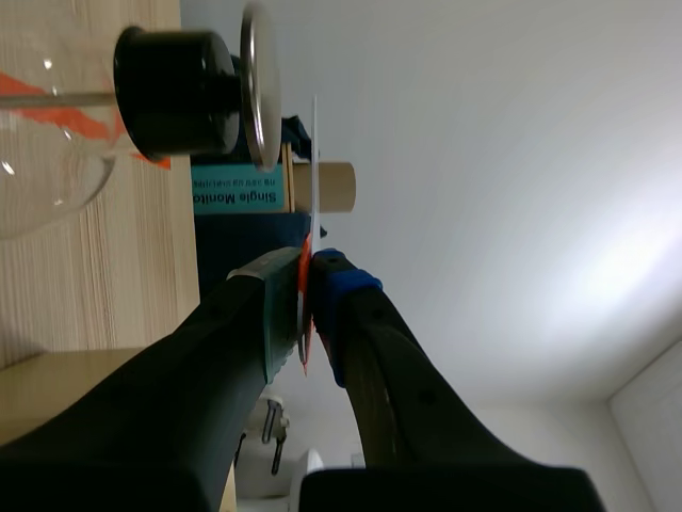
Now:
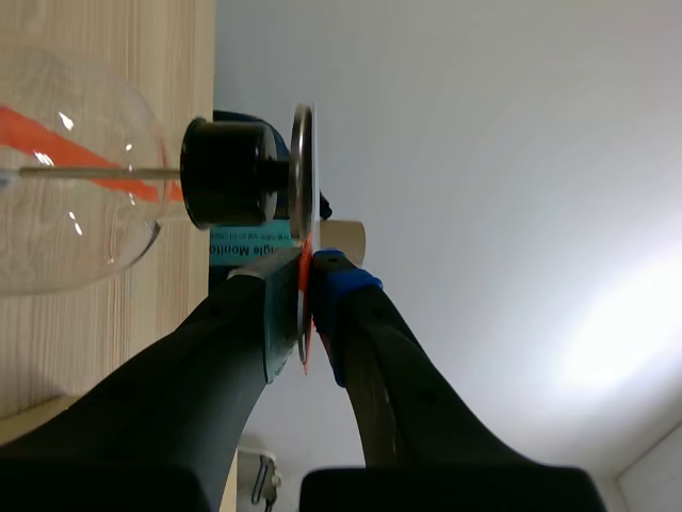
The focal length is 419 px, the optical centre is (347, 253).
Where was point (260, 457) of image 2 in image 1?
[267, 401]
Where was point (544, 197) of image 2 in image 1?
[539, 130]
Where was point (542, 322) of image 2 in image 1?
[538, 258]
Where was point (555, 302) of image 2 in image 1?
[551, 237]
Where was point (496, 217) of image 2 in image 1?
[490, 152]
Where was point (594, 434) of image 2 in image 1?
[587, 362]
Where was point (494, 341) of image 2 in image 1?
[491, 279]
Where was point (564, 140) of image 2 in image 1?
[561, 66]
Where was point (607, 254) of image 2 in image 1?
[604, 186]
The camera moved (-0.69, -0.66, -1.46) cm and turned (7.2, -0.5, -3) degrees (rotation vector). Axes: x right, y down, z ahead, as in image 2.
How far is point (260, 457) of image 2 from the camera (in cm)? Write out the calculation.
Match in image 1: (267, 401)
Lens distortion: small
With the camera's turn undone = (267, 401) rotated by (-7.2, 0.5, 3) degrees = (257, 458)
Parallax in x = 257 − 260 = -3 px, too small to triangulate
Estimated depth ≈ 191.4 cm
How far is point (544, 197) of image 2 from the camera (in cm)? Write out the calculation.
Match in image 1: (539, 130)
Lens distortion: small
With the camera's turn undone = (539, 130) rotated by (-7.2, 0.5, 3) degrees = (543, 195)
Parallax in y = 195 − 197 = -2 px, too small to triangulate
Estimated depth ≈ 114.0 cm
